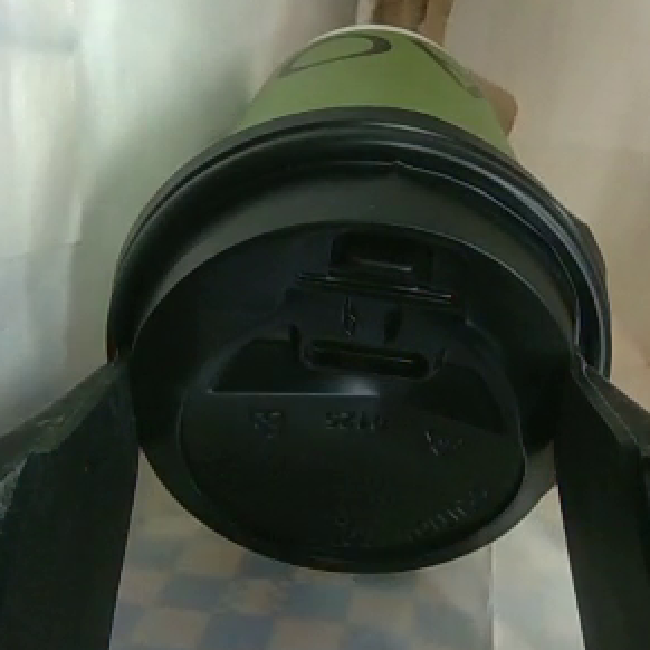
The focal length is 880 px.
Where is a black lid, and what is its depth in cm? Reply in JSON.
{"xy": [358, 302], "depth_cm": 12.8}
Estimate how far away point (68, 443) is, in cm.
10.6
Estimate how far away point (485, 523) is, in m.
0.15
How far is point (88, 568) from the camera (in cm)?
11.1
